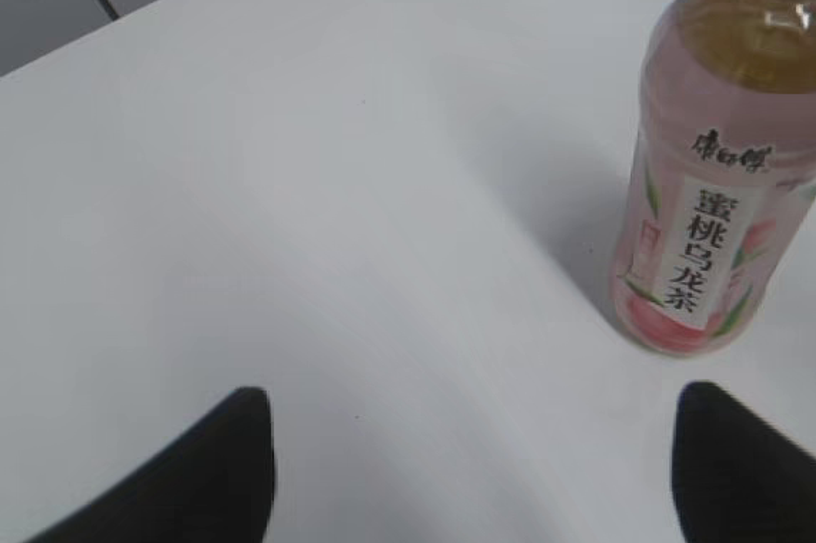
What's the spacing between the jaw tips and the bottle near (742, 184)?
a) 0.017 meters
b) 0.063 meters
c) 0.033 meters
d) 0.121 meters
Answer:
d)
